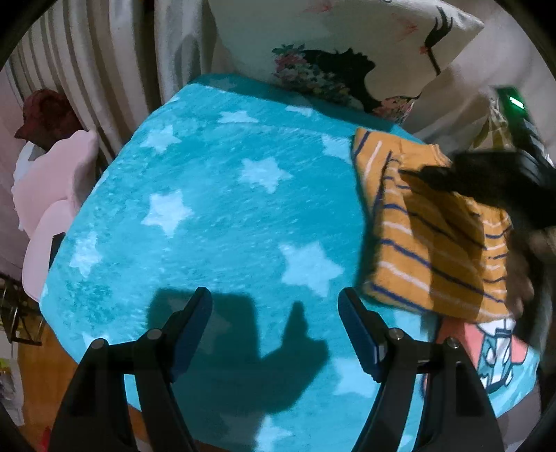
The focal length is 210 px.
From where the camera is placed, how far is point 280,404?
13.7cm

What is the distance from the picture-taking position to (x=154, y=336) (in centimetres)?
6.7

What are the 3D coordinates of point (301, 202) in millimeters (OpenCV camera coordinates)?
(27, -31, 218)

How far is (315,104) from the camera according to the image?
292 mm

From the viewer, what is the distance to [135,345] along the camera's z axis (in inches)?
2.39

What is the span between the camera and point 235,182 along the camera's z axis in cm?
21.8

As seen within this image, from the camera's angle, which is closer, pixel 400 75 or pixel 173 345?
pixel 173 345

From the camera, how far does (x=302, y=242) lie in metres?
0.200

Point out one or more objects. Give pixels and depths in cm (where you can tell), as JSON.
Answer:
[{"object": "teal star blanket", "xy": [226, 216], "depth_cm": 20.2}, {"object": "folded orange shirt", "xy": [434, 244], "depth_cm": 17.4}, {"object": "striped curtain", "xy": [105, 69]}, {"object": "pink cushion", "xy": [52, 194]}]

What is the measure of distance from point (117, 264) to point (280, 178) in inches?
7.61

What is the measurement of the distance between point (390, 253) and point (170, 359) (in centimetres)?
17.6

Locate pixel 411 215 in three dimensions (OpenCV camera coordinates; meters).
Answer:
(0.137, -0.018, 0.184)

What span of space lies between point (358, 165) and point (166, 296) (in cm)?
25.0

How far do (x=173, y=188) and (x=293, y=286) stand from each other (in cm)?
15.8

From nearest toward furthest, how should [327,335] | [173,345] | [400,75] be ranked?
[173,345], [327,335], [400,75]

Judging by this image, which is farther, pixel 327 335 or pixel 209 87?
pixel 209 87

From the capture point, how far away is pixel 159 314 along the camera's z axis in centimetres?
15.7

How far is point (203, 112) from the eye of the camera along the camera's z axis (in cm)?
26.2
